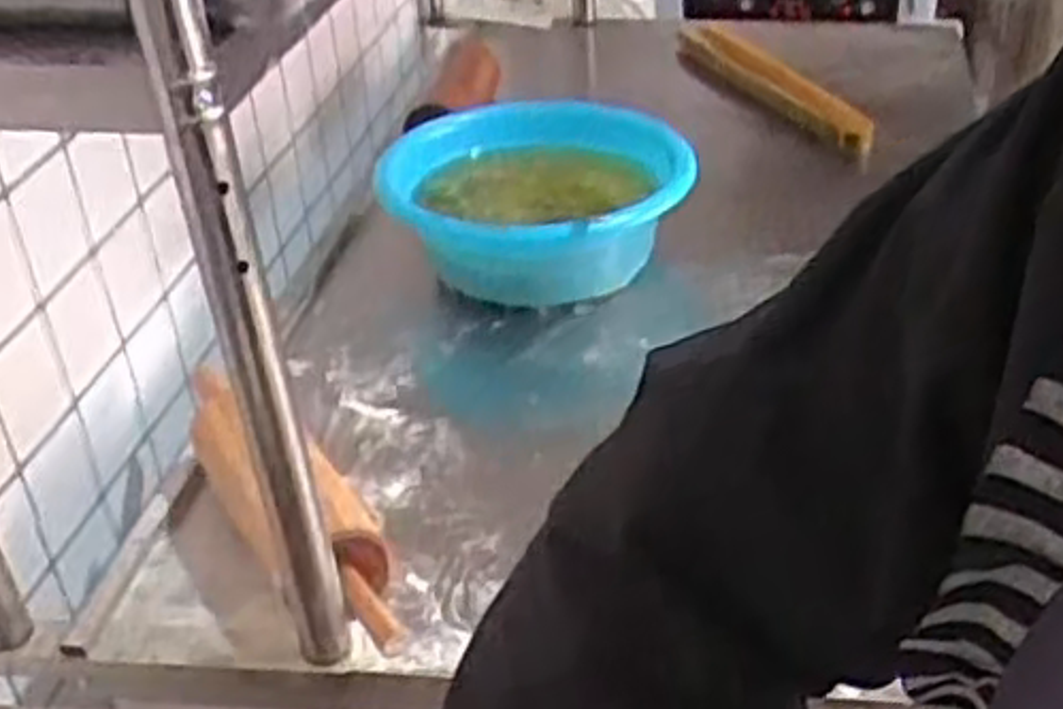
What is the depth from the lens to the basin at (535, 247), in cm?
142.4
